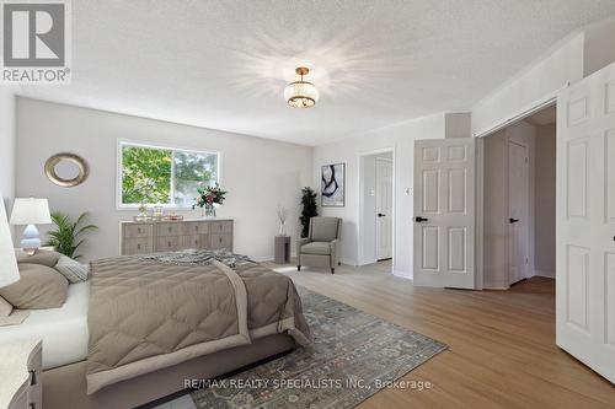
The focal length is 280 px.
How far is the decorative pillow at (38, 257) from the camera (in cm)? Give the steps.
Edge pixels: (15, 251), (60, 257)
Actual span ≈ 33.7 cm
Apparent span = √((60 − 15)² + (257 − 251)²) = 45 px
Distance from the camera = focal length × actual span / apparent span = 280 × 33.7 / 45 = 209.7 cm
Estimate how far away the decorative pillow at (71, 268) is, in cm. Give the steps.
Edge pixels: (55, 264), (88, 277)
Actual span ≈ 27.5 cm
Apparent span = √((88 − 55)² + (277 − 264)²) = 35 px
Distance from the camera = focal length × actual span / apparent span = 280 × 27.5 / 35 = 220.0 cm
